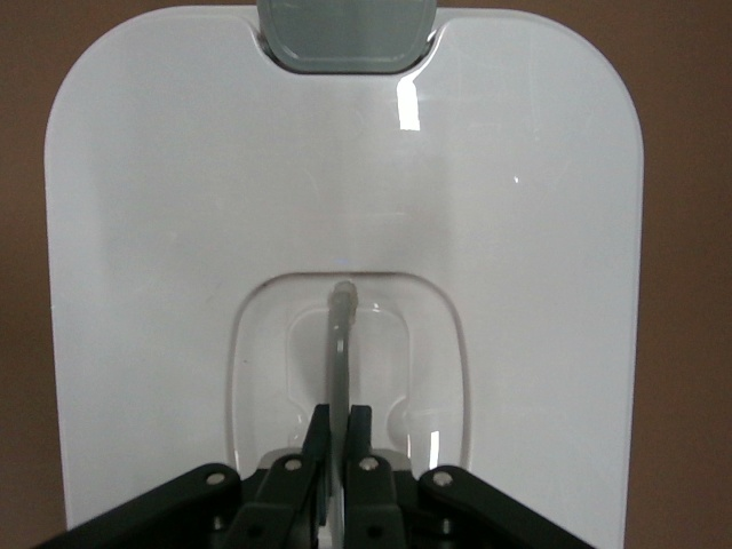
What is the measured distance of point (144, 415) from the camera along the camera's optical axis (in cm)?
17.1

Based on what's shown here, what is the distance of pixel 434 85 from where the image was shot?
0.162m

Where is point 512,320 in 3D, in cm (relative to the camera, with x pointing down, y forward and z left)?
(1.6, 17.4, -5.6)

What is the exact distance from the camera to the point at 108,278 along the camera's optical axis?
165mm

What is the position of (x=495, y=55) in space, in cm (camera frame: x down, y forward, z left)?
(-8.3, 16.2, -4.7)

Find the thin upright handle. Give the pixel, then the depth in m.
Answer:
(340, 326), 0.165 m

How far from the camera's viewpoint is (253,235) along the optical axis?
0.168 m

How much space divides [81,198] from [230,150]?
0.057 m

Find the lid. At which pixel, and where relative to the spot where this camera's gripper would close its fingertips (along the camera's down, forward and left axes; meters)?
[172, 287], offset (-0.059, 0.004, 0.065)

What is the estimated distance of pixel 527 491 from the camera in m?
0.183

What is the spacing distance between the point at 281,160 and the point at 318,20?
5.0 centimetres

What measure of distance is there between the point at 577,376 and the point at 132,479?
18.3 centimetres

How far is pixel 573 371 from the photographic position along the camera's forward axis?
17.7cm

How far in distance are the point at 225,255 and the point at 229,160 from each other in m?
0.035

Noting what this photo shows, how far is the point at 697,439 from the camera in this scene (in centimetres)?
38.6

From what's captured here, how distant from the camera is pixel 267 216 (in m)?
0.167
